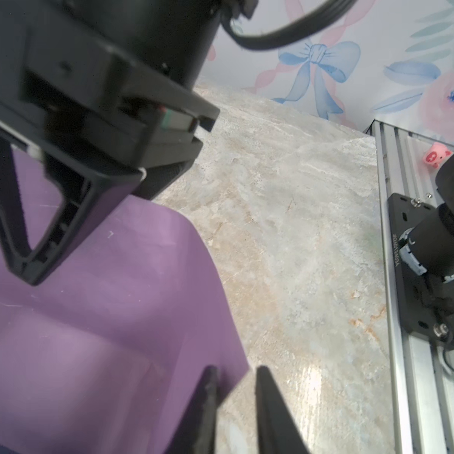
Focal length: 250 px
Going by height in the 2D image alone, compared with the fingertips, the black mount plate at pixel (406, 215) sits higher.
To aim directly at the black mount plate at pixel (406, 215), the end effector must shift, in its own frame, down.
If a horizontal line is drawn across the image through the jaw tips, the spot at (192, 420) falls below it.
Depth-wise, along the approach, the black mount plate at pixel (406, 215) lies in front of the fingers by 0.26 metres.
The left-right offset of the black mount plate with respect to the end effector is 0.24 metres right.
